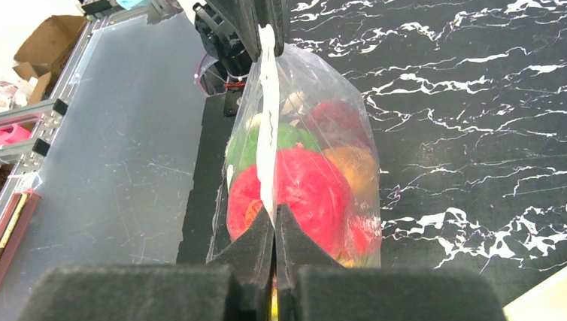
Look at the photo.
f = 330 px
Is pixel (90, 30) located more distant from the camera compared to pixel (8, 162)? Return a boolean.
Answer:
true
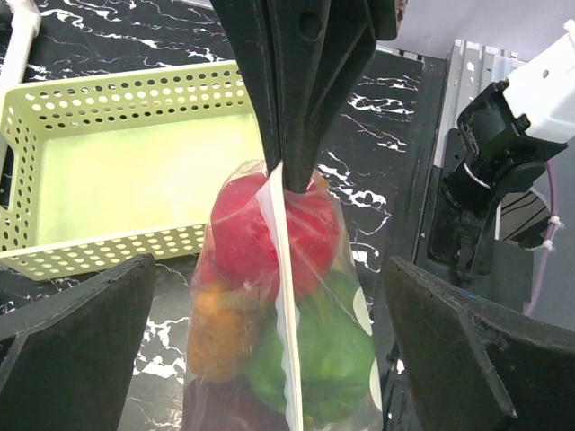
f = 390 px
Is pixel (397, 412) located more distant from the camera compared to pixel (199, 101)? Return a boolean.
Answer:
false
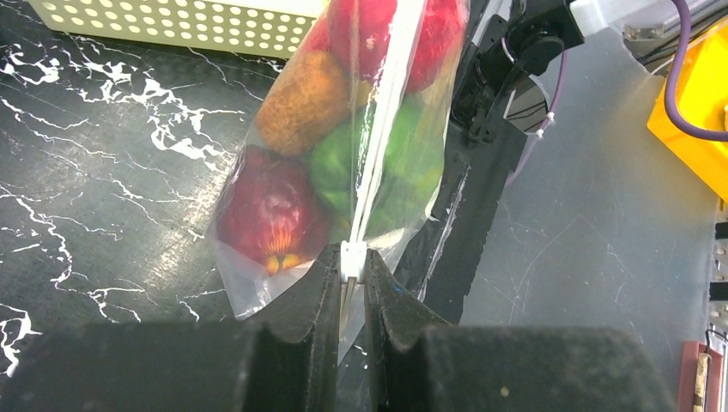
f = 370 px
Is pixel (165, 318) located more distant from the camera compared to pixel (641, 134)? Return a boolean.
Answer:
false
